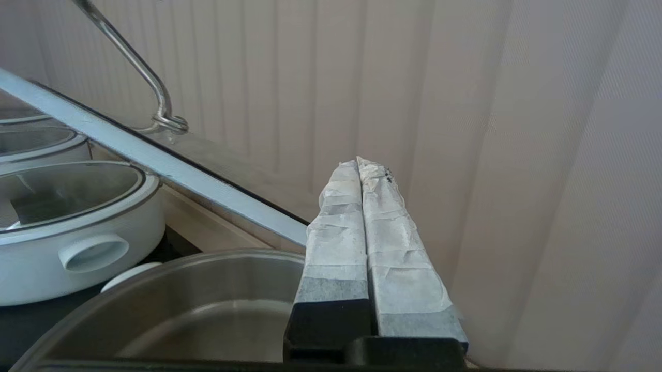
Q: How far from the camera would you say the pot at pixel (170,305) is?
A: 38.9 centimeters
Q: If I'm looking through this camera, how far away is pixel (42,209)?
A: 61.2 centimeters
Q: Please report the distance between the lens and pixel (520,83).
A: 27.1 centimeters
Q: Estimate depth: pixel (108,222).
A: 48.5 centimeters
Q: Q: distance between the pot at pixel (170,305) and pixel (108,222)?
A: 19.0 centimeters
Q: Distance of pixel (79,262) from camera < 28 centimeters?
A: no
